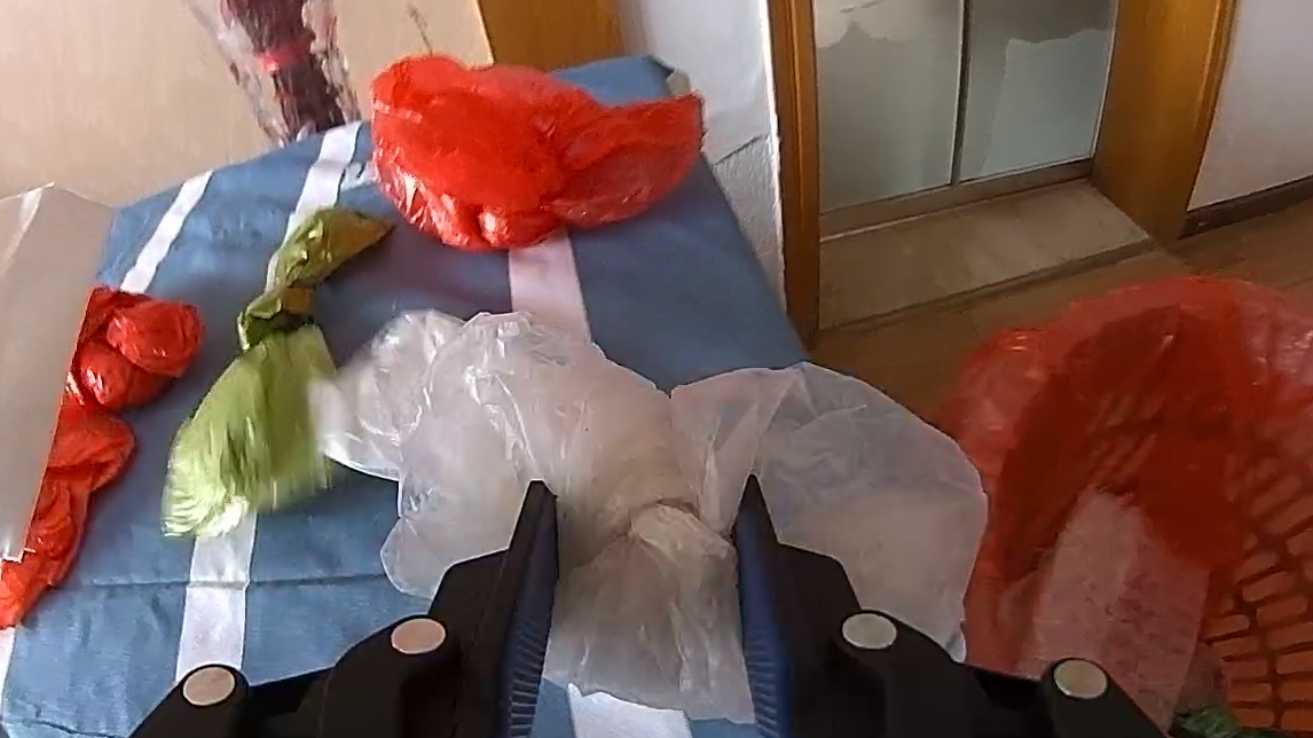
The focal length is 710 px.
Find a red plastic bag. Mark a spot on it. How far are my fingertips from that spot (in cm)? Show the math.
Where the fingertips would meet: pixel (650, 518), depth ≈ 12.9 cm
Red plastic bag: pixel (496, 155), depth ≈ 26.6 cm
Ahead = object depth - fingertip depth = 26.6 - 12.9 = 13.7 cm
Right of the fingertips ≈ -5.8 cm
Down from the fingertips ≈ -10.2 cm
Straight-line distance = √(ahead² + right² + down²) = √(13.7² + (-5.8)² + (-10.2)²) = 18.0 cm
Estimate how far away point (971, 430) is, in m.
0.212
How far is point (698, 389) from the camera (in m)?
0.122
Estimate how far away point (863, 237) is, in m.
1.478
